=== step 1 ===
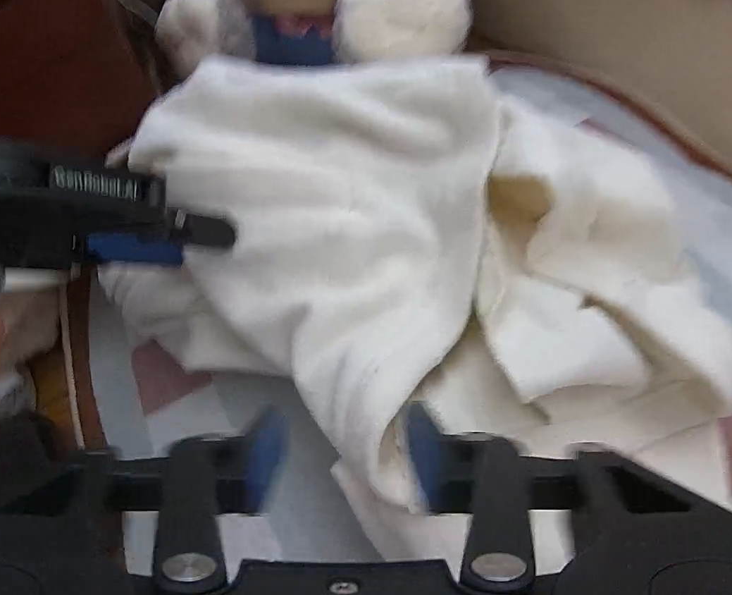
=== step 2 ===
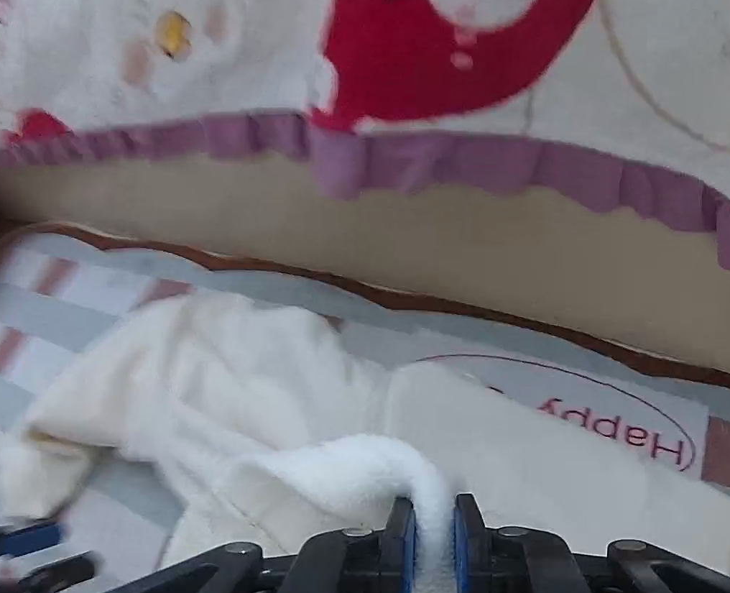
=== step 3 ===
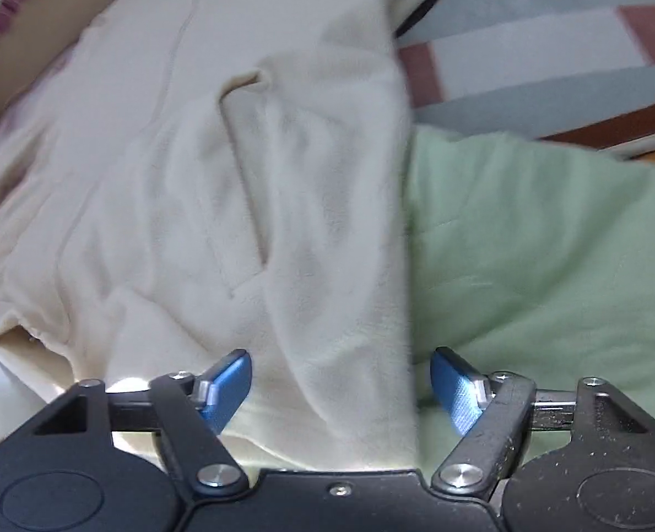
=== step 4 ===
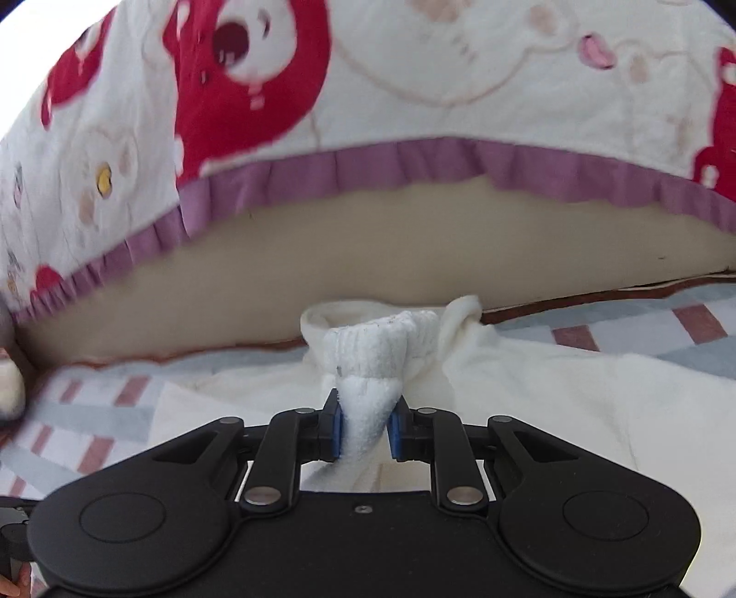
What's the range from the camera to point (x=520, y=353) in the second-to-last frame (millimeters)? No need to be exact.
Estimated at 149mm.
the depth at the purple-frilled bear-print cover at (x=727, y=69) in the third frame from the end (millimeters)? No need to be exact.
It's roughly 219mm from the lens.
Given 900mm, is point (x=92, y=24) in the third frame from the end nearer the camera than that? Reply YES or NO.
YES
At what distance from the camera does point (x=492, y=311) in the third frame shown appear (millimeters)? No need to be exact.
157mm or so.
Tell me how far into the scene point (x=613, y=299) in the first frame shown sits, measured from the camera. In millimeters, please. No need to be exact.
I'd estimate 220mm.
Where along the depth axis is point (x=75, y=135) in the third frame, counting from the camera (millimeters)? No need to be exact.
381mm.
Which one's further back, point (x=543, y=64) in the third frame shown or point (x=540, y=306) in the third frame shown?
Point (x=543, y=64) in the third frame shown sits farther back.
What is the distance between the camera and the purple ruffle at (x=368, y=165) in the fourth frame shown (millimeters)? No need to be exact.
That's 285mm.
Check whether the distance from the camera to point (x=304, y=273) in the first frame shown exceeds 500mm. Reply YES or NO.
NO
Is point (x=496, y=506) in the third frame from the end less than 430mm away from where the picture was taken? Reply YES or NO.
YES
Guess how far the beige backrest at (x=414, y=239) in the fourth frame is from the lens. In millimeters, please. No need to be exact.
It's roughly 336mm from the lens.
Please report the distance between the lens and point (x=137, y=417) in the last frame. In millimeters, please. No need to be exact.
Maybe 373mm.
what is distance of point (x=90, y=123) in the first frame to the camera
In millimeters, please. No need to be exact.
About 384mm from the camera.
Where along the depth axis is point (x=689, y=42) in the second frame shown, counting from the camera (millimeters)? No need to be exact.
The camera is 221mm from point (x=689, y=42) in the second frame shown.
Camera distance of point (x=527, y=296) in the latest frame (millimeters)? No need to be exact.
About 361mm from the camera.
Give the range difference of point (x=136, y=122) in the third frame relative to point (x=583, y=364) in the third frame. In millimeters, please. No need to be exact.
Roughly 181mm.
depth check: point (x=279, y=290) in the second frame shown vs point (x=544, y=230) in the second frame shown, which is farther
point (x=279, y=290) in the second frame shown
